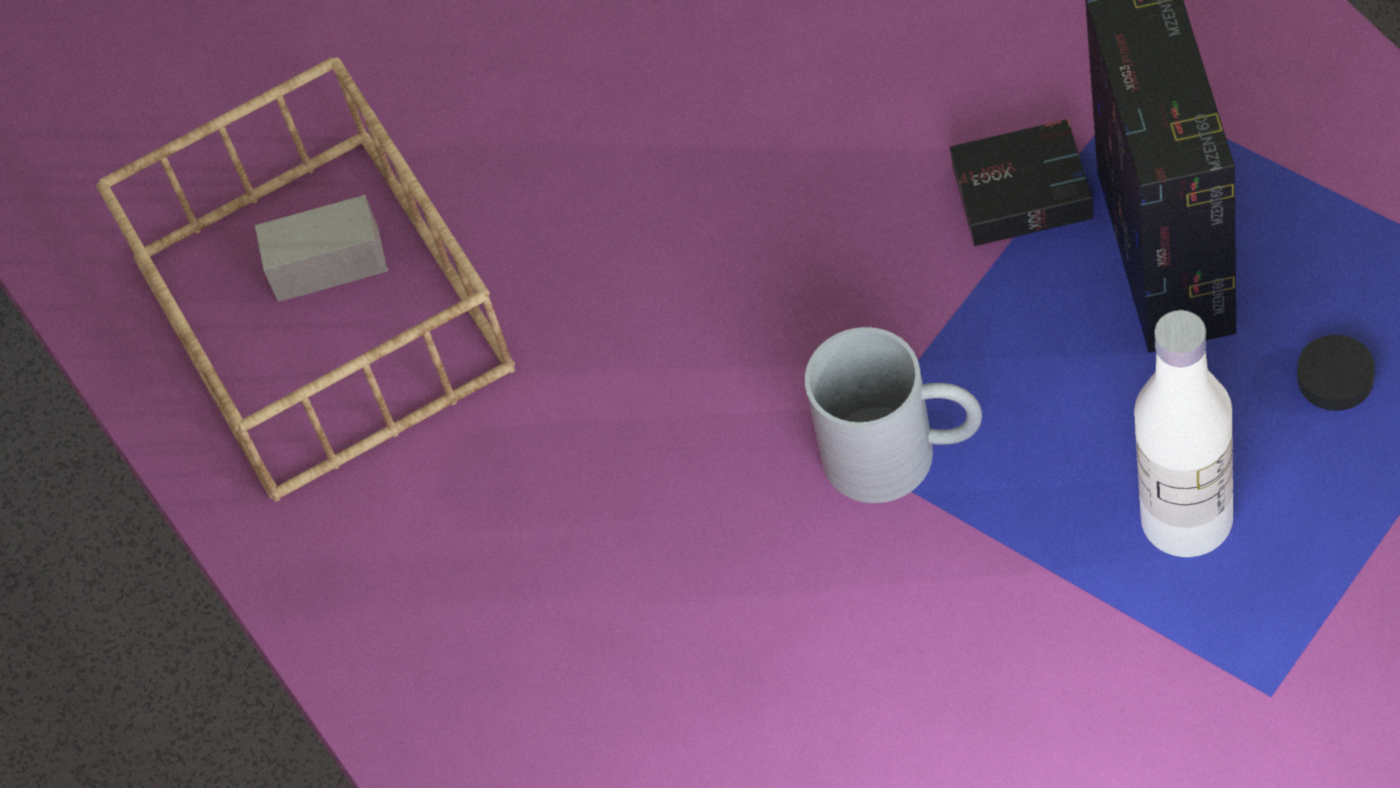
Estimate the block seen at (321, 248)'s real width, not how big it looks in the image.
Something like 0.2 feet.
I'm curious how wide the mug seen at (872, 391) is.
Roughly 0.4 feet.
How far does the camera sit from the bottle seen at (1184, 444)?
Around 6.8 feet.
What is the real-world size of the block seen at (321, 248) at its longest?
Maybe 0.3 feet.
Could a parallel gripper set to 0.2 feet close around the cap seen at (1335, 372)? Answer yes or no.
Yes.
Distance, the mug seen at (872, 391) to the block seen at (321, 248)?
Somewhere around 1.3 feet.
